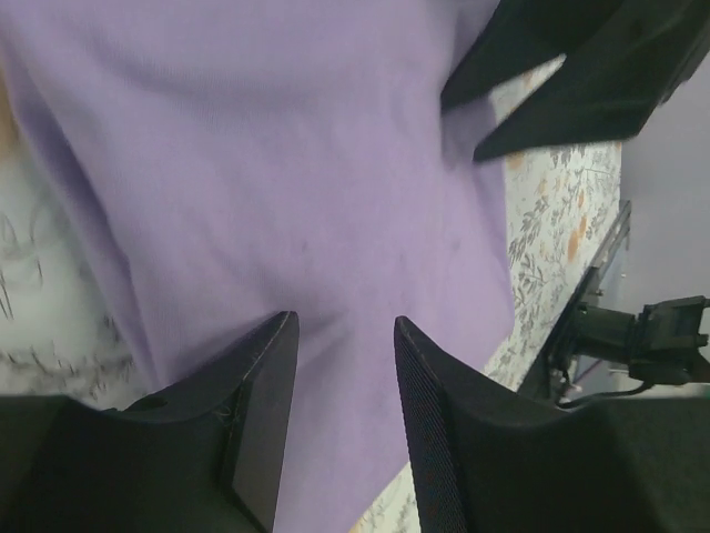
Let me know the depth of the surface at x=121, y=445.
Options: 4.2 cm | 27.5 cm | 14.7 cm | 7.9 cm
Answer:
4.2 cm
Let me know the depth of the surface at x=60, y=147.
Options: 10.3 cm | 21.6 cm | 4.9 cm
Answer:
10.3 cm
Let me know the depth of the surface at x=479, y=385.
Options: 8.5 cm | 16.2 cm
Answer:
8.5 cm
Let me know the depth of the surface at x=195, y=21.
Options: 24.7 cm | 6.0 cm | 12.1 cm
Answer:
12.1 cm
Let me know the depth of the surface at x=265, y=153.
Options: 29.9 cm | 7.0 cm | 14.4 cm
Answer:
14.4 cm
